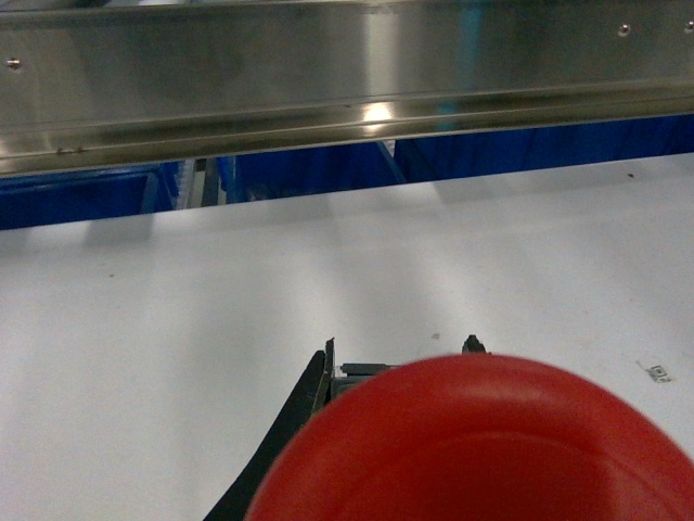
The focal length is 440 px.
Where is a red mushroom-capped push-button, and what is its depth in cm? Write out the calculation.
Position in the image: (477, 445)
Endpoints: (294, 436), (668, 436)
Size in pixels = 668 - 294 = 374 px
Actual size ≈ 5.4 cm
Distance from the camera = focal length · actual size / size in pixels = 440 · 5.4 / 374 = 6.4 cm
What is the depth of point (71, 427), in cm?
27.3
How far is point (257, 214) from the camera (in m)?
0.40
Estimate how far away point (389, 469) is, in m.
0.06
